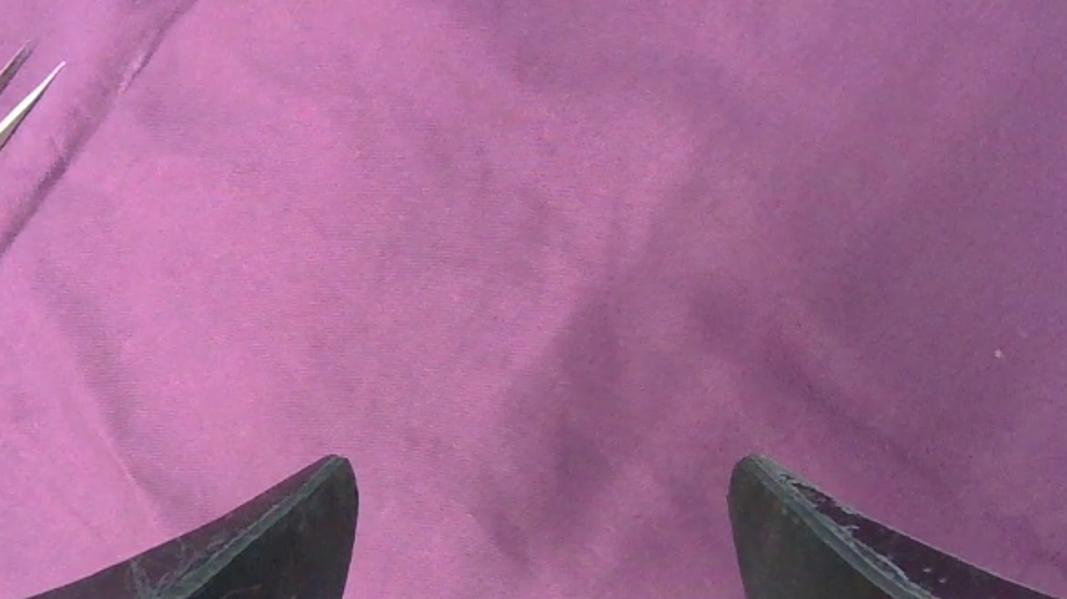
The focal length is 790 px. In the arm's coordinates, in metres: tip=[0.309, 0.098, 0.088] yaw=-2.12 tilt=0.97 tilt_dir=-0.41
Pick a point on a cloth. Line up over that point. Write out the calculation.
Cloth: pixel (546, 218)
Where the gripper would land: (599, 460)
Gap right in the picture ≈ -0.015 m
Gap up in the picture ≈ 0.073 m
Picture right, in the arm's axes = (cos(yaw), sin(yaw)) = (cos(-2.12), sin(-2.12)) = (-0.522, -0.853)
Picture up, in the arm's axes = (-sin(yaw), cos(yaw)) = (0.853, -0.522)
Move = gap right · picture right + gap up · picture up = -0.015 · (-0.522, -0.853) + 0.073 · (0.853, -0.522) = (0.070, -0.025) m
Target = tip + move = (0.309, 0.098) + (0.070, -0.025) = (0.379, 0.073) m
Length of the move = √(0.070² + (-0.025)²) = 0.074 m
Lined up before the move (within 0.02 m)? 0.074 ≥ 0.02, so no
